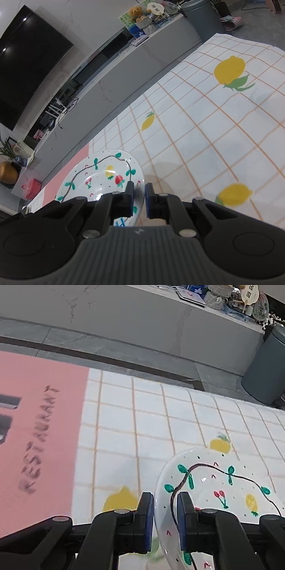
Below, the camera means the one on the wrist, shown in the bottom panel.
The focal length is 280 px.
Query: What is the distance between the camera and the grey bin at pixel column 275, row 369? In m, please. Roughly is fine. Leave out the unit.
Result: 1.32
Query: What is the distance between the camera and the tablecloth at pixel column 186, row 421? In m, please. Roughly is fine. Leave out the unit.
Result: 0.40
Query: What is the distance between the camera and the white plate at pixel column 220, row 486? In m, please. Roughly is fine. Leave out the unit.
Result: 0.19
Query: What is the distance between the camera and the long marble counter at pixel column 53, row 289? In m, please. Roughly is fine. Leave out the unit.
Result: 1.18
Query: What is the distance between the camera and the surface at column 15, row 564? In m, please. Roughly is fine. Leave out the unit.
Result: 0.06
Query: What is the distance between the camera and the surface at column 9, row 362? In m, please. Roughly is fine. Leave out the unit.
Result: 0.38
